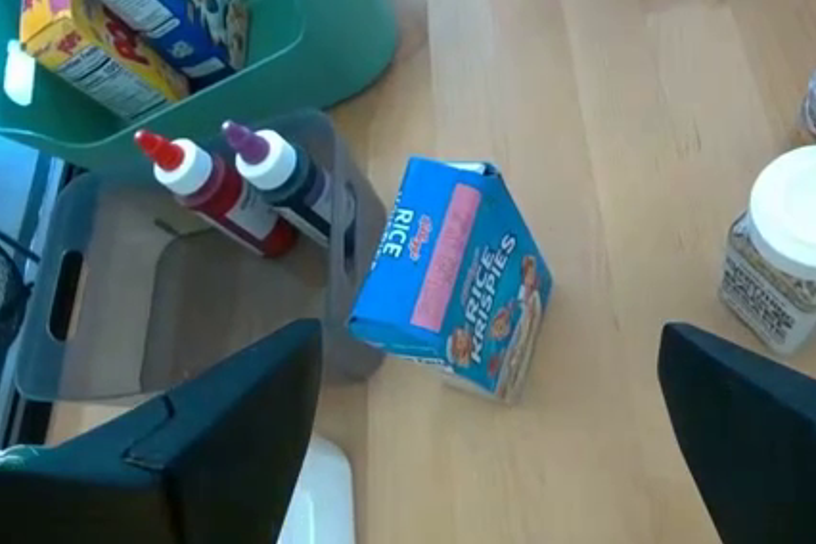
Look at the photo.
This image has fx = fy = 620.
Input: How far in front of the tool tip does the white-capped jar near <815, 236> sit along the gripper's pointing direction, ignoring sideways offset? Use a full sentence.
Output: The along-axis distance from the fingertips to the white-capped jar near <815, 236> works out to 8.9 cm.
Input: How far in front of the tool tip does the blue carton near <449, 309> sit along the gripper's pointing direction, ignoring sideways offset? Use a full sentence.
Output: The along-axis distance from the fingertips to the blue carton near <449, 309> works out to 10.3 cm.
Input: How far must I translate sideways so my jaws align with the blue carton near <449, 309>? Use a full sentence.
Output: The TCP must translate sideways to align with the blue carton near <449, 309>, by 0.4 cm to the left.
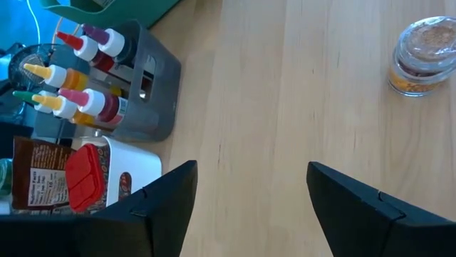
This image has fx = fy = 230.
Input: How far in front of the tool tip does the brown packet near <40, 189> sit along the gripper's pointing direction, ignoring sideways offset? Use a full sentence.
Output: The along-axis distance from the fingertips to the brown packet near <40, 189> works out to 11.4 cm.
Input: How far in front of the tool tip does the small spice jar near <423, 63> sit along the gripper's pointing direction, ignoring sideways offset? Use a full sentence.
Output: The along-axis distance from the fingertips to the small spice jar near <423, 63> works out to 6.6 cm.
Input: How far must I translate sideways so my jaws align with the small spice jar near <423, 63>? Use a full sentence.
Output: The TCP must translate sideways to align with the small spice jar near <423, 63>, by 12.1 cm to the right.
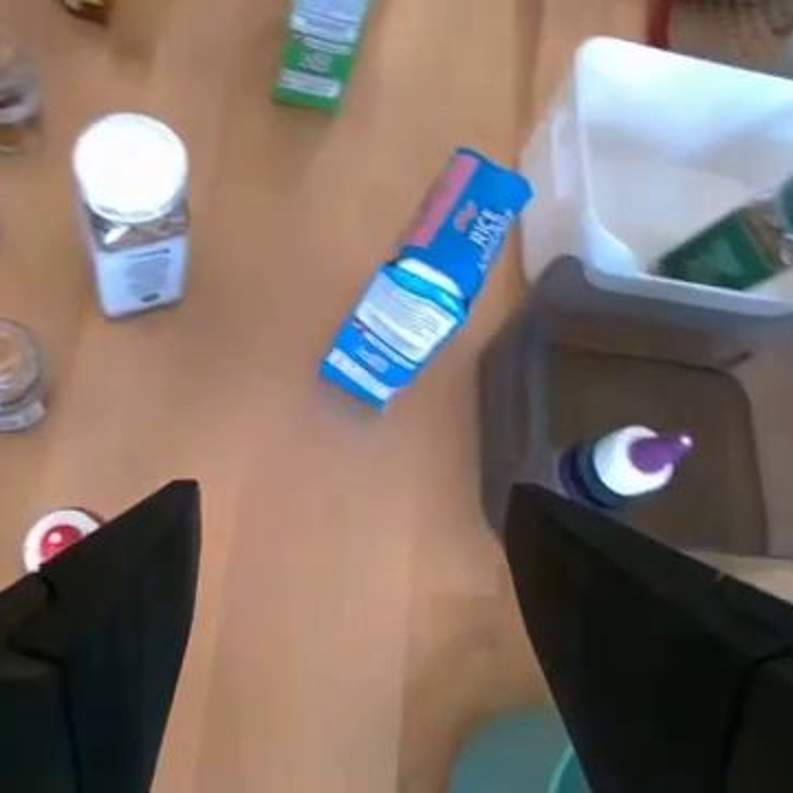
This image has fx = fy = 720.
Input: How far in front of the tool tip does the blue cereal box near <408, 318> sit along the gripper's pointing direction, ignoring sideways offset? Use a full sentence.
Output: The along-axis distance from the fingertips to the blue cereal box near <408, 318> works out to 19.2 cm.
Input: How far must I translate sideways so my jaws align with the blue cereal box near <408, 318>? Use a full sentence.
Output: The TCP must translate sideways to align with the blue cereal box near <408, 318>, by 3.5 cm to the right.
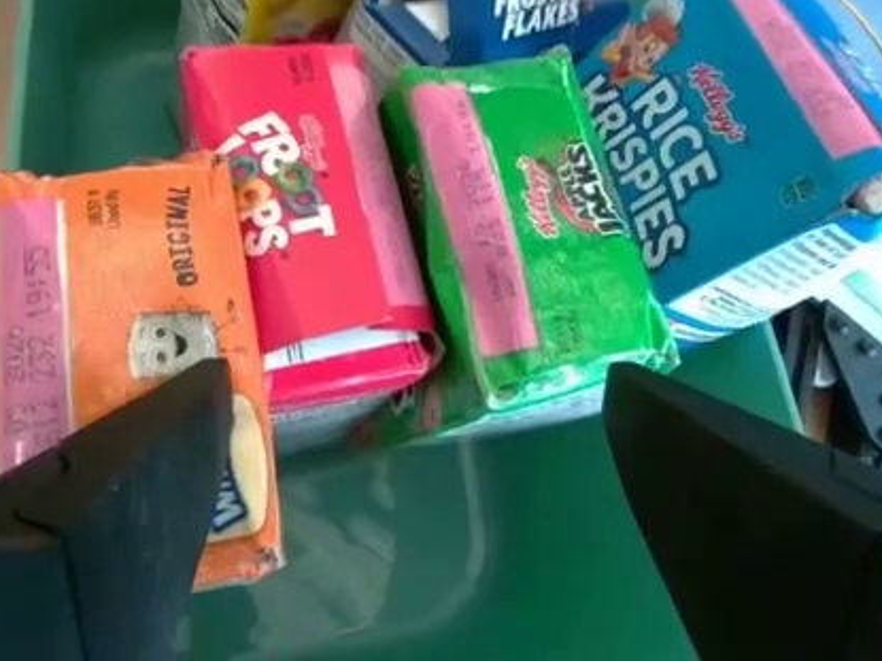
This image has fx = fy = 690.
Input: How far in front of the tool tip does the teal bin near <470, 555> sit along the gripper's pointing direction, ignoring sideways offset? Use a full sentence.
Output: The along-axis distance from the fingertips to the teal bin near <470, 555> works out to 10.6 cm.
Input: How far must I translate sideways so my jaws align with the orange cereal box near <124, 285>? Use a full sentence.
Output: The TCP must translate sideways to align with the orange cereal box near <124, 285>, by 4.9 cm to the left.
